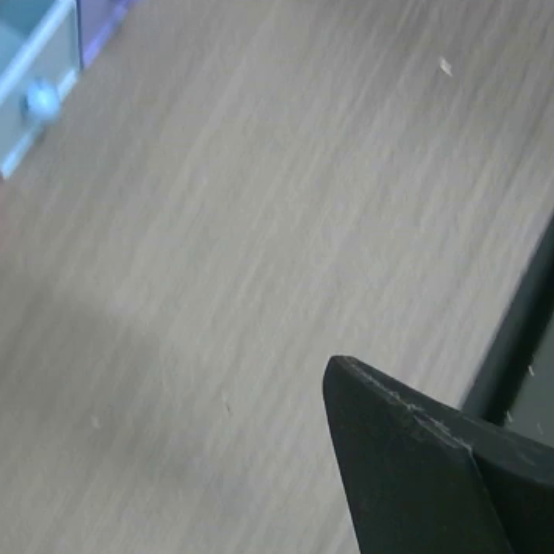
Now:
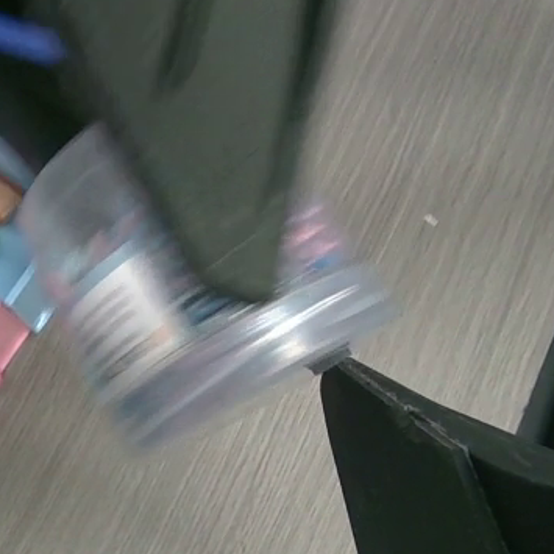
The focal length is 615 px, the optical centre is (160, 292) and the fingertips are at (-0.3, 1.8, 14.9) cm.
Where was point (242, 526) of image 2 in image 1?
[229, 386]
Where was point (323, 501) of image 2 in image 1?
[312, 363]
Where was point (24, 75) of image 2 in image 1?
out of view
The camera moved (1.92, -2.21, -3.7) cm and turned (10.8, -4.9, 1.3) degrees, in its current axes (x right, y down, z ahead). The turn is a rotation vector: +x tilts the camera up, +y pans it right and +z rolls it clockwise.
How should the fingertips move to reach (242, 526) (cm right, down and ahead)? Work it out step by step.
Match in image 1: (229, 386)
Lens distortion: small
With the camera's turn undone = (229, 386) rotated by (-10.8, 4.9, -1.3) degrees = (291, 510)
Disparity in x = 291 - 242 = 49 px
Pixels from centre = 291 - 160 = 131 px
Depth = (focal length · move right - pixels from centre · move ahead) / disparity = (615 · 1.92 - 131 · (-3.7)) / 49 = (1180.8 - (-484.7)) / 49 = 1665.5 / 49 = 34.0 cm
Right of the camera = (x - centre x) · depth / focal length = (242 - 160) · 34.0 / 615 = 4.5 cm
Down from the camera = (y - centre y) · depth / focal length = (526 - 292) · 34.0 / 615 = 12.9 cm
From the fingertips = (right, down, depth) - fingertips = (4.5, 12.9, 34.0) - (-0.3, 1.8, 14.9) = (4.8, 11.1, 19.1) cm
If I closed now, would that point be between the fingertips? no
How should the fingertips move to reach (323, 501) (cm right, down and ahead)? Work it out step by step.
Match in image 1: (312, 363)
Lens distortion: small
With the camera's turn undone = (312, 363) rotated by (-10.8, 4.9, -1.3) degrees = (380, 484)
Disparity in x = 380 - 323 = 57 px
Pixels from centre = 380 - 160 = 220 px
Depth = (focal length · move right - pixels from centre · move ahead) / disparity = (615 · 1.92 - 220 · (-3.7)) / 57 = (1180.8 - (-814)) / 57 = 1994.8 / 57 = 35.0 cm
Right of the camera = (x - centre x) · depth / focal length = (323 - 160) · 35.0 / 615 = 9.3 cm
Down from the camera = (y - centre y) · depth / focal length = (501 - 292) · 35.0 / 615 = 11.9 cm
From the fingertips = (right, down, depth) - fingertips = (9.3, 11.9, 35.0) - (-0.3, 1.8, 14.9) = (9.6, 10.1, 20.1) cm
If I closed now, would that point be between the fingertips? no
